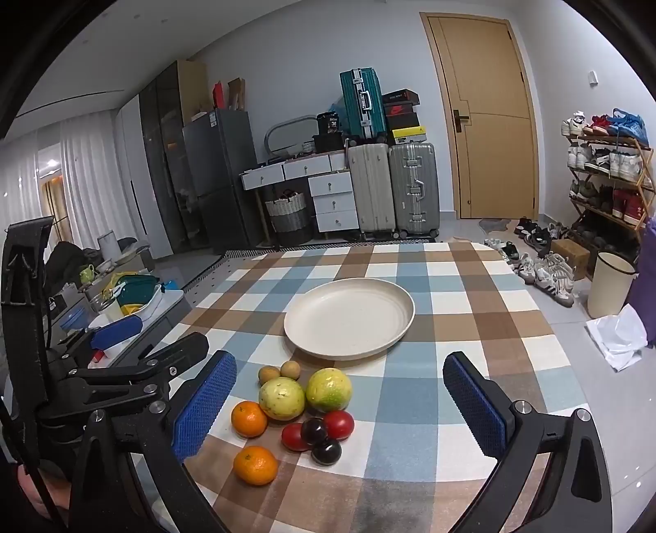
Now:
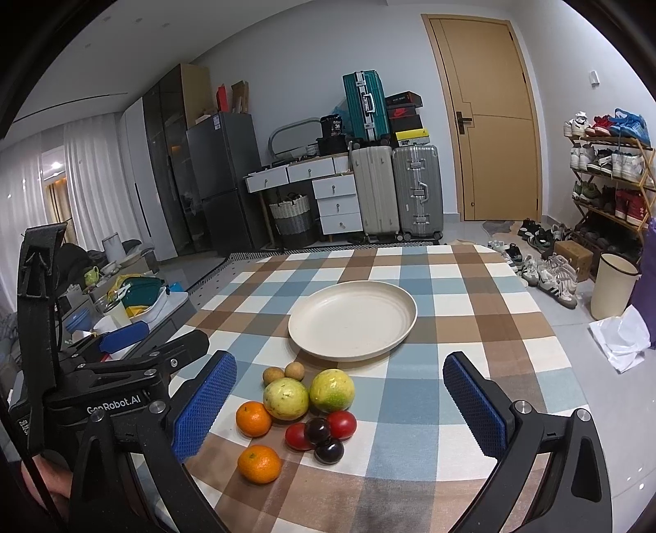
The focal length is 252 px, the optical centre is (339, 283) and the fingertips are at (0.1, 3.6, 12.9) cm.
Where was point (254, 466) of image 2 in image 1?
[250, 467]
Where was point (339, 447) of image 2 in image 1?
[337, 448]
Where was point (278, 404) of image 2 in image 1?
[274, 404]
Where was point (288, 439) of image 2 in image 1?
[284, 439]
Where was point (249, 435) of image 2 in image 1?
[245, 435]
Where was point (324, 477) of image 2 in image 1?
[322, 478]
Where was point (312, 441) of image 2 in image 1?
[309, 442]
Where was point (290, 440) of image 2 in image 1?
[286, 440]
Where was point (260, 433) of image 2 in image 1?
[256, 434]
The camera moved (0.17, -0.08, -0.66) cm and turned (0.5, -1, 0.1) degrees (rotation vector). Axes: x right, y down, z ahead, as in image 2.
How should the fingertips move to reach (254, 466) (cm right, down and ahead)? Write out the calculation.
In image 1: (250, 467)
Lens distortion: too large to triangulate
Estimated depth ~ 19.8 cm
Right of the camera ~ -8.8 cm
Down from the camera ~ 18.8 cm
From the fingertips = (right, down, depth) - fingertips = (-8.8, 18.8, 19.8) - (0.1, 3.6, 12.9) = (-8.9, 15.2, 6.9) cm
Between the fingers? no
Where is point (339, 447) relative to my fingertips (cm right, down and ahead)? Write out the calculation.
In image 1: (337, 448)
Lens distortion: too large to triangulate
Estimated depth ~ 22.4 cm
Right of the camera ~ 0.0 cm
Down from the camera ~ 17.2 cm
From the fingertips = (right, down, depth) - fingertips = (0.0, 17.2, 22.4) - (0.1, 3.6, 12.9) = (-0.1, 13.6, 9.5) cm
Between the fingers? no
